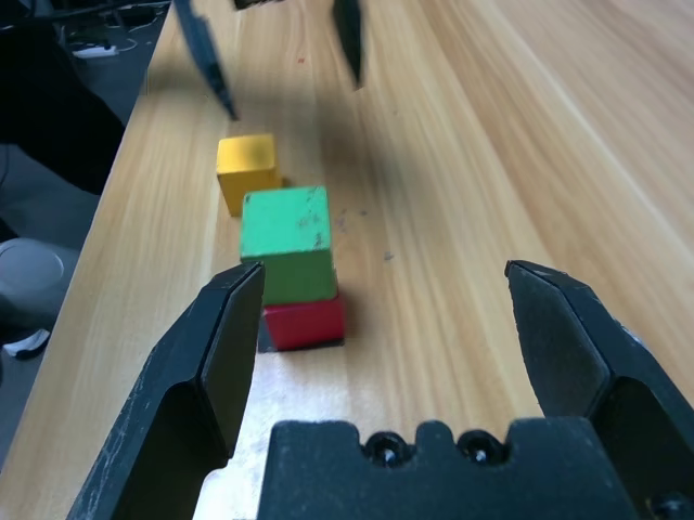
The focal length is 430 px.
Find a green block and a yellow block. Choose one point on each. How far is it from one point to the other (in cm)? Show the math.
Green block: at (285, 224), depth ≈ 20.0 cm
Yellow block: at (246, 159), depth ≈ 29.3 cm
Offset across the image ≈ 6.5 cm
Depth offset = 29.3 - 20.0 = 9.3 cm
Total distance = √(offset across the image² + depth offset²) = √(6.5² + 9.3²) = 11.3 cm
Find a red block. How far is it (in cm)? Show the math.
Location: (297, 325)
Opposite edges: (269, 329), (342, 317)
Size in the image = √((342 - 269)² + (329 - 317)²) = 74 px
Actual size ≈ 3.9 cm
Distance = focal length · actual size / size in the image = 430 · 3.9 / 74 = 22.7 cm
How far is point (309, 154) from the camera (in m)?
0.349
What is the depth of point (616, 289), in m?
0.257
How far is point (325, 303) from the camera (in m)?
0.218
